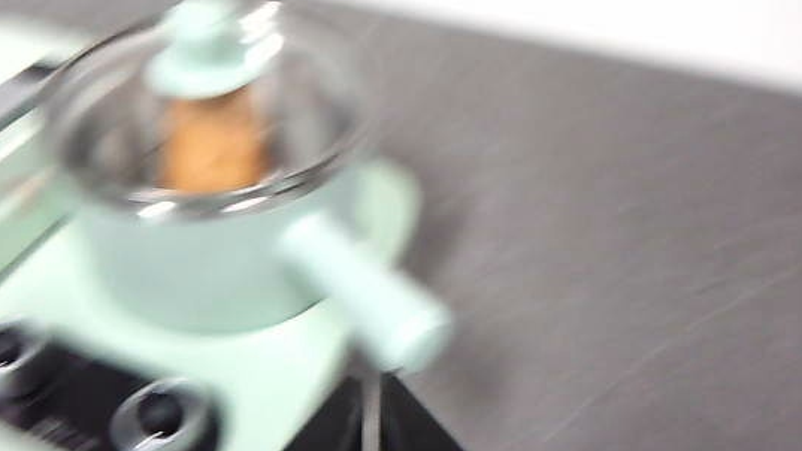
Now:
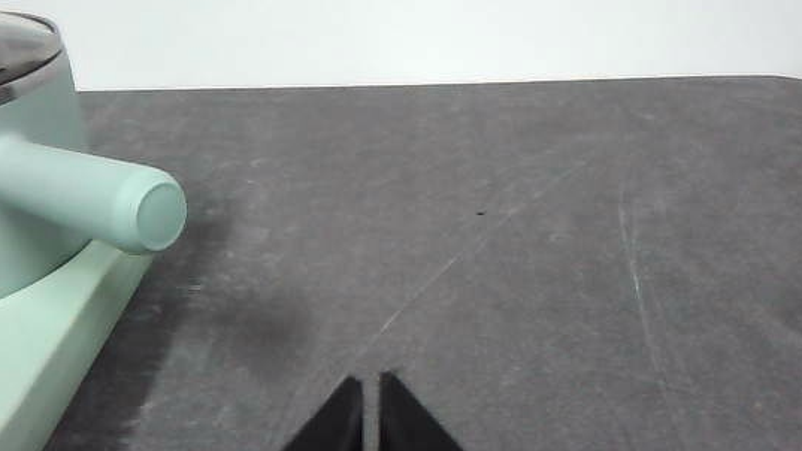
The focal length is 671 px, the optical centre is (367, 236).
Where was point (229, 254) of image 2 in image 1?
[452, 269]
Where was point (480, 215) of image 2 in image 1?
[710, 289]
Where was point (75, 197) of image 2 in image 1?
[358, 315]
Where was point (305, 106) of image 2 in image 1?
[555, 76]
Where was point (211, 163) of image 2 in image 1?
[450, 138]
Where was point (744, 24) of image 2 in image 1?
out of view
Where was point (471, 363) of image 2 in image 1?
out of view
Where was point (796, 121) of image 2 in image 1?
out of view
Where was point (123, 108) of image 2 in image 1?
[377, 35]
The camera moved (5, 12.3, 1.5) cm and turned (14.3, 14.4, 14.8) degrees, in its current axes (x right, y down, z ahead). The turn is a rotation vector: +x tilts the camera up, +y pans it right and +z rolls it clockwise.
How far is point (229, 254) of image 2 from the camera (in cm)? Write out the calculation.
Same point in image 1: (452, 269)
Lens distortion: small
With the camera's turn undone = (452, 269) rotated by (-14.3, -14.4, -14.8) degrees = (312, 439)
Parallax in y = 439 − 254 = 185 px
Pixels from centre = 439 − 236 = 203 px
Depth = (focal length × move down − pixels from centre × move ahead) / parallax = (671 × 12.3 − 203 × 1.5) / 185 = (8253.3 − 304.5) / 185 = 7948.8 / 185 = 43.0 cm
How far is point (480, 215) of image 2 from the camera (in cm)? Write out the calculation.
Same point in image 1: (710, 289)
Lens distortion: small
With the camera's turn undone = (710, 289) rotated by (-14.3, -14.4, -14.8) degrees = (550, 385)
Parallax in y = 385 − 215 = 170 px
Pixels from centre = 385 − 236 = 149 px
Depth = (focal length × move down − pixels from centre × move ahead) / parallax = (671 × 12.3 − 149 × 1.5) / 170 = (8253.3 − 223.5) / 170 = 8029.8 / 170 = 47.2 cm
